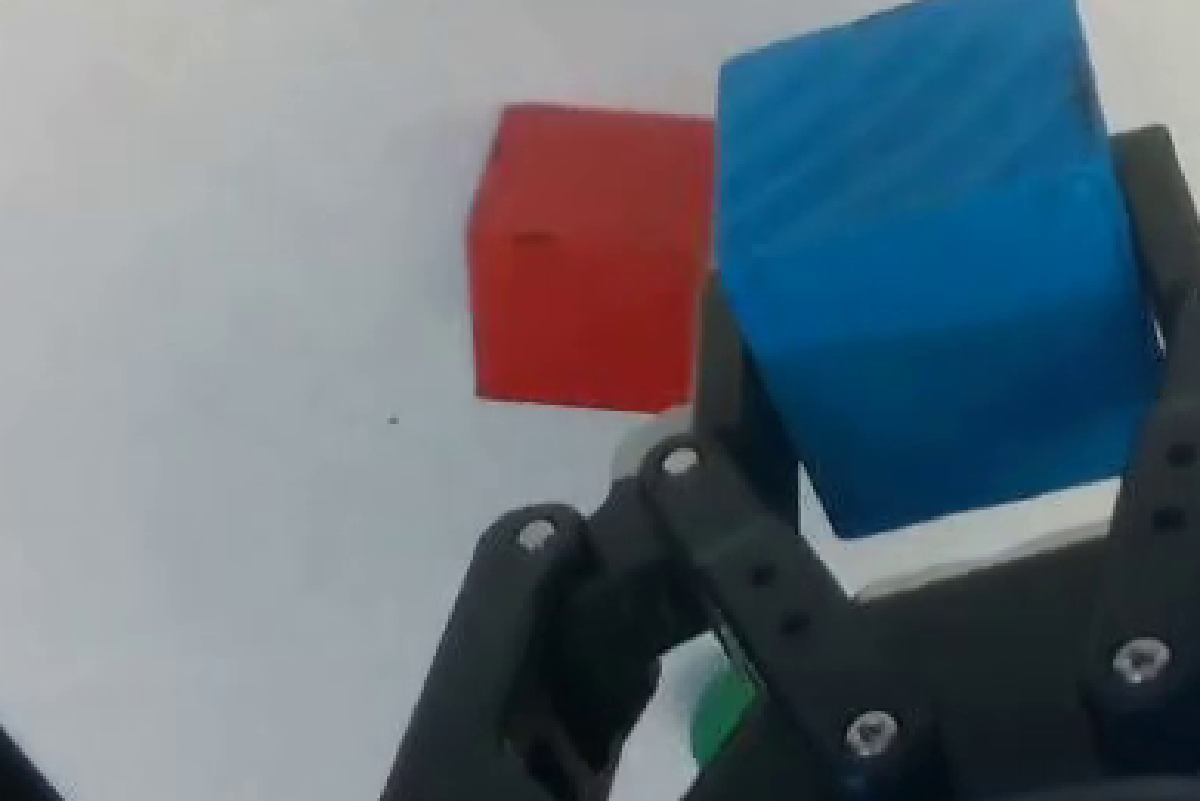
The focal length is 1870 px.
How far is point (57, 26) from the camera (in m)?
0.43
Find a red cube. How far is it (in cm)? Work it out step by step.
Position in the image: (589, 258)
Edge pixels: (576, 405), (598, 109)
Size in the image = sqrt((598 - 576)**2 + (405 - 109)**2) = 297 px
Physical size ~ 6.7 cm
Distance from the camera = focal length * physical size / size in the image = 1870 * 6.7 / 297 = 42.2 cm
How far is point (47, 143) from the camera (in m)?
0.45
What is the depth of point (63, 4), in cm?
42.3
